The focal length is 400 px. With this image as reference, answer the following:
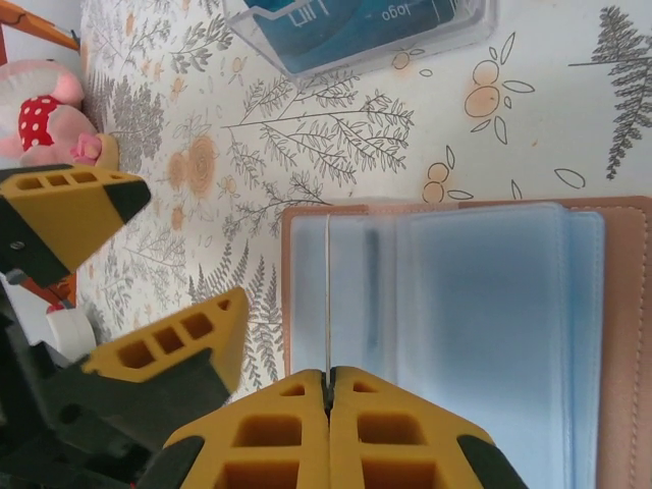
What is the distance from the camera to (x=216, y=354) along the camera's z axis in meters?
0.14

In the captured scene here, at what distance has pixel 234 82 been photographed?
261 millimetres

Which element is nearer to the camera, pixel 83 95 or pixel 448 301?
pixel 448 301

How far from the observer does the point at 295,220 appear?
0.20 m

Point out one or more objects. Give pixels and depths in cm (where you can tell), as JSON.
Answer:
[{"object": "thin credit card", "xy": [327, 295]}, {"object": "tan card holder", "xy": [625, 306], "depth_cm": 11.2}]

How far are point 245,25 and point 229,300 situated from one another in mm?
126

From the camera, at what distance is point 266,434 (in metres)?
0.07

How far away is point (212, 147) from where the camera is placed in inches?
11.18

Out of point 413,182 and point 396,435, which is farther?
point 413,182

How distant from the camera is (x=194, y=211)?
1.005 feet

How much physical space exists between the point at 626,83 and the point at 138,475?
212 mm

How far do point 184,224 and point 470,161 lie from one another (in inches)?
9.39

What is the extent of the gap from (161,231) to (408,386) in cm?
27.2

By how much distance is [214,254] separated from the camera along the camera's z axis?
0.29 metres

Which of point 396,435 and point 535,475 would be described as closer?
point 396,435

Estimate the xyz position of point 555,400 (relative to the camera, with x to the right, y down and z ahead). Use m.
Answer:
(0.069, 0.047, 0.119)

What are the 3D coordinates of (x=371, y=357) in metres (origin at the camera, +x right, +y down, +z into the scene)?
(0.019, 0.048, 0.171)

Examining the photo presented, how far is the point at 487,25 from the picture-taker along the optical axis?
139 mm
